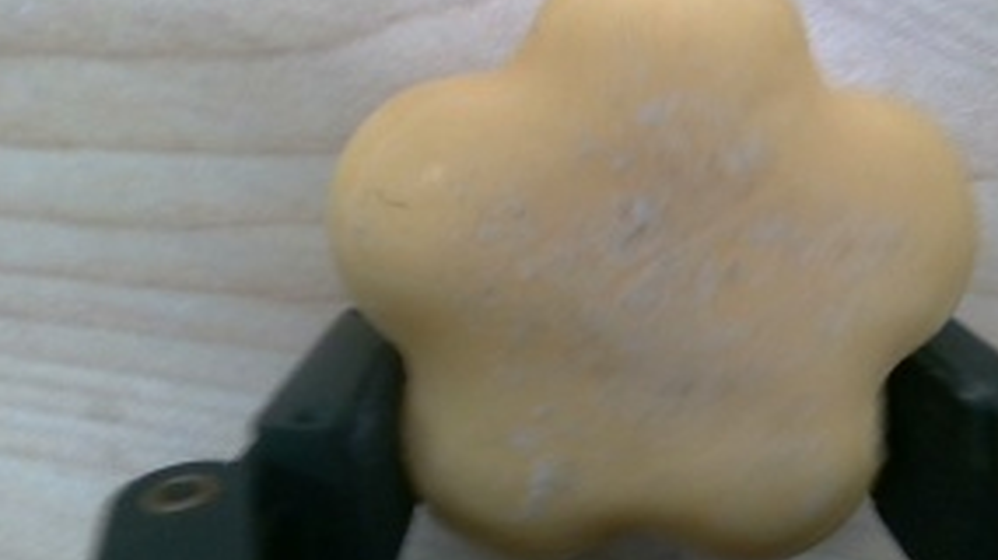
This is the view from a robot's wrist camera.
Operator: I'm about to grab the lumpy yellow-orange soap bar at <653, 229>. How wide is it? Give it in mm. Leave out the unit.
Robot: 59
